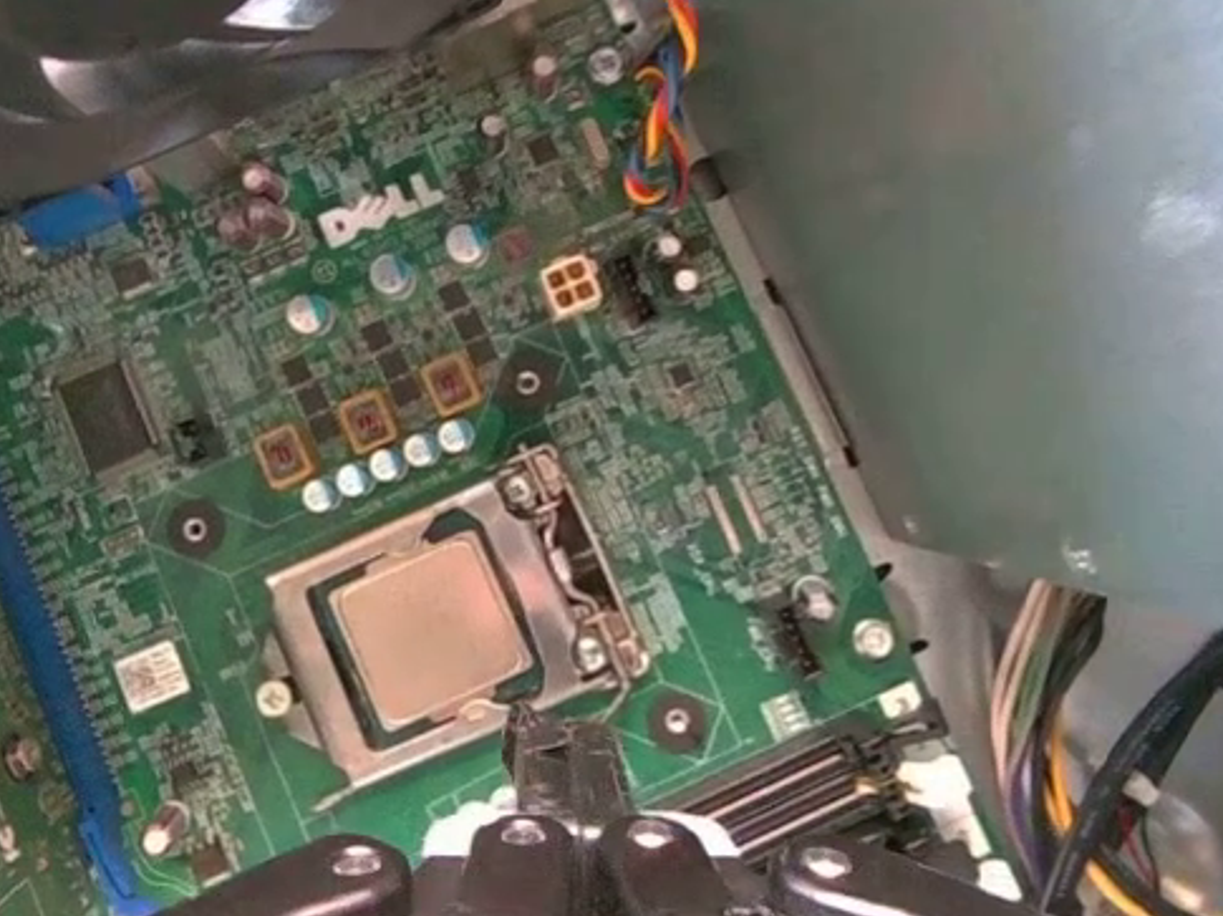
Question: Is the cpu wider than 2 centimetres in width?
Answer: yes

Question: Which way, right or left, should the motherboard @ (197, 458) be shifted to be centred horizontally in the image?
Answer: right

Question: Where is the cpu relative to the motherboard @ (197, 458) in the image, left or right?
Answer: right

